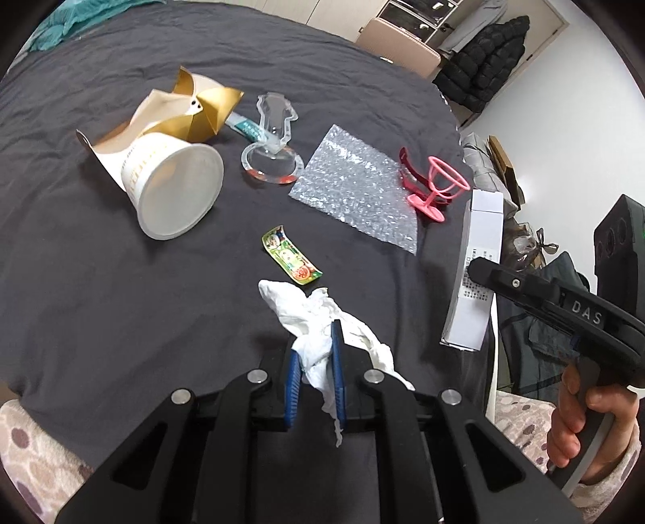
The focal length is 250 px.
Find the distance between the red strap at pixel (421, 179) and the camera. In centimetres, please.
Answer:
Around 28 centimeters.
Find the distance between the green candy wrapper at pixel (290, 258) and the camera. In centimetres, please.
Answer:
Around 18 centimeters.
Find the distance between the crumpled white tissue at pixel (319, 315) and the camera. In centimetres, please.
Answer:
Around 12 centimeters.
Find the distance between the white paper cup at pixel (173, 190) and the camera. In centimetres, please.
Answer:
Around 13 centimeters.
